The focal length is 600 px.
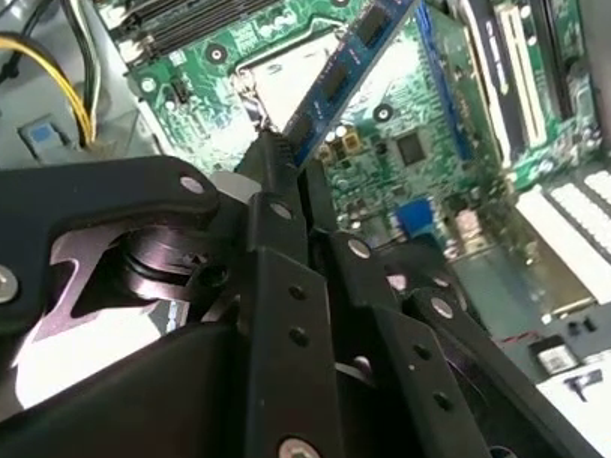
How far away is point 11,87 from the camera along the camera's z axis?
33.3 cm

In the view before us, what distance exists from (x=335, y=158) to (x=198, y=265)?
0.273m

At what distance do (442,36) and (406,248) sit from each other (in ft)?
0.383

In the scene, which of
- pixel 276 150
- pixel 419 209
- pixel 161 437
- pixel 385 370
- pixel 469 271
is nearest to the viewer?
pixel 161 437

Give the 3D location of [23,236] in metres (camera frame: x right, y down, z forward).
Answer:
(-0.038, 0.001, 0.077)

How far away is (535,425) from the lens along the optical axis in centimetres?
10.0

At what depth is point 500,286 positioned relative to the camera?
34.4cm

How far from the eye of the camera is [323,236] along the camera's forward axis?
0.130 meters

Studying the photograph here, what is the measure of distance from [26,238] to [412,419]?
57 mm

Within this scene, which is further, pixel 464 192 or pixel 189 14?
pixel 464 192

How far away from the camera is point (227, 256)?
0.370ft

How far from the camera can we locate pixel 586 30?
0.354 m

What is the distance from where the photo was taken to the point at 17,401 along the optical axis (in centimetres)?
6.9

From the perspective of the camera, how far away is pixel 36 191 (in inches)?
3.38

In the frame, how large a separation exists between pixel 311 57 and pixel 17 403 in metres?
0.294

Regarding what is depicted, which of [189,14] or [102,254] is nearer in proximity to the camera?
[102,254]

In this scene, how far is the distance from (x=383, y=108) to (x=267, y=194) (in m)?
0.252

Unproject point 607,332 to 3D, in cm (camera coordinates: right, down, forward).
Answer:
(14.0, 4.8, 29.4)

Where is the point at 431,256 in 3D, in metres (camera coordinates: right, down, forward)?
(0.068, 0.015, 0.336)

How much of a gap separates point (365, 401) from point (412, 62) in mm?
292

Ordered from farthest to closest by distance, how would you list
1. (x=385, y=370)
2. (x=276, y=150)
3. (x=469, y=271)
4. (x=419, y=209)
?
(x=419, y=209) > (x=469, y=271) > (x=276, y=150) > (x=385, y=370)

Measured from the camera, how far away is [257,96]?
0.345 m

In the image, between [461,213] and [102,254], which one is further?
[461,213]
